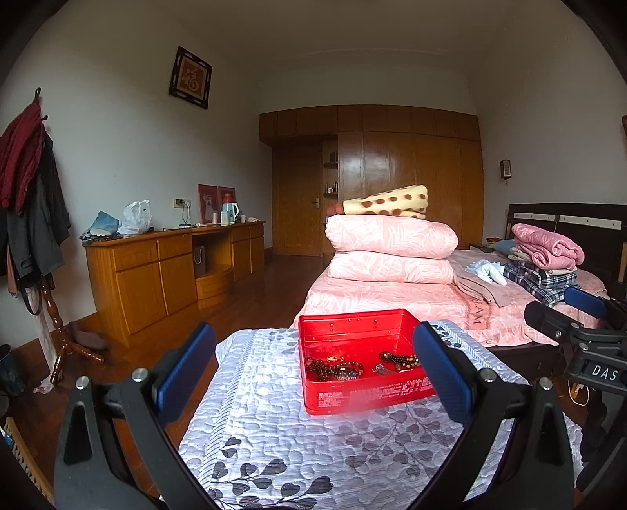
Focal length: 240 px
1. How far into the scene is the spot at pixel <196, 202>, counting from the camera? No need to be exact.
241 cm
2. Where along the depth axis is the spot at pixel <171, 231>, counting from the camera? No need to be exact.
154 cm
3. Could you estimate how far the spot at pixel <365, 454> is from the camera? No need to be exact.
22 cm
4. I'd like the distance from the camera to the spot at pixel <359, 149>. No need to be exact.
338 cm
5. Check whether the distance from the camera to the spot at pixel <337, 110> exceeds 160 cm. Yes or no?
yes
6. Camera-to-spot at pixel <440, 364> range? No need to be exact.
8 cm
